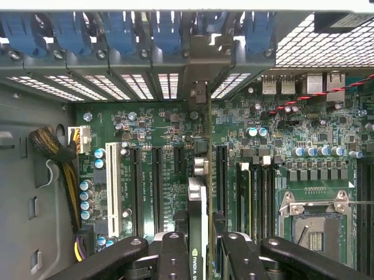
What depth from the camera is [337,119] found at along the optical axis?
22.9cm

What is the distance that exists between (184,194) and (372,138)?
19.8 centimetres

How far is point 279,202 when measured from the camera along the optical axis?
226mm

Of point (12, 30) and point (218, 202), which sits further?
point (218, 202)

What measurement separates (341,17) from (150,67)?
0.081 m

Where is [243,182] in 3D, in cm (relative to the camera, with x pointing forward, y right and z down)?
(21.6, 5.3, 3.8)

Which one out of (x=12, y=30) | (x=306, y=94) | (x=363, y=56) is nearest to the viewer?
(x=12, y=30)

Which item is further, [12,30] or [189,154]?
[189,154]

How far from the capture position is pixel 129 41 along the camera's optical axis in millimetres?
100

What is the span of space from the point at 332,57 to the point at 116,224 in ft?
0.731

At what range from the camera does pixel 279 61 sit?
0.173m

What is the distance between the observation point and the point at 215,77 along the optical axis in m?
0.134

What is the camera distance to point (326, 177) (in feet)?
0.738

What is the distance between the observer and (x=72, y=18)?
93 millimetres

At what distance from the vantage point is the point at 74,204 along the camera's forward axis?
0.207m

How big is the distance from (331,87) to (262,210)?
5.05 inches

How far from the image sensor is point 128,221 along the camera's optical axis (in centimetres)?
21.9

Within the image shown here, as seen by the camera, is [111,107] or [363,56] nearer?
[363,56]

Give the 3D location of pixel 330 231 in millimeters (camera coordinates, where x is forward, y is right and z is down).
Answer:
(229, 144, 89)

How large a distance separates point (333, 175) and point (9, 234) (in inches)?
10.53

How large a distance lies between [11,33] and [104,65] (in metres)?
0.038

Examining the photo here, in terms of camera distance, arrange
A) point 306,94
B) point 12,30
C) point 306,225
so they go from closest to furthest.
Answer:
point 12,30, point 306,94, point 306,225

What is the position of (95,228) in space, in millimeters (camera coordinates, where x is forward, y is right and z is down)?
(215, -85, 81)
